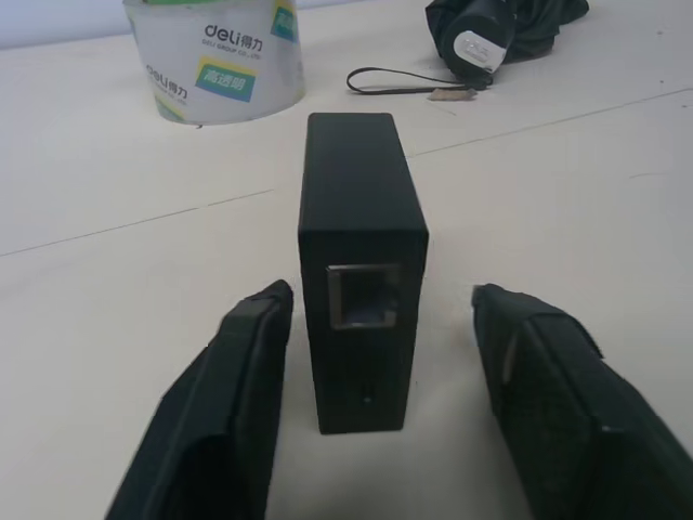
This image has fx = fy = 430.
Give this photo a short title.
Gripper Reaching for a Black Box
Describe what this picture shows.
A robot gripper's two dark fingers are open on either side of a black box on a pale surface, with a roll of tape and a black item with a strap behind it.
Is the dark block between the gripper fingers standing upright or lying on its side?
It is standing upright.
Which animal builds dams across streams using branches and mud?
Beavers build dams out of branches and mud.
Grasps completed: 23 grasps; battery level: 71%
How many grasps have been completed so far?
23 grasps have been completed.
The small black box at 360,254 or the spot at pixel 611,101, farther from camera?
spot at pixel 611,101
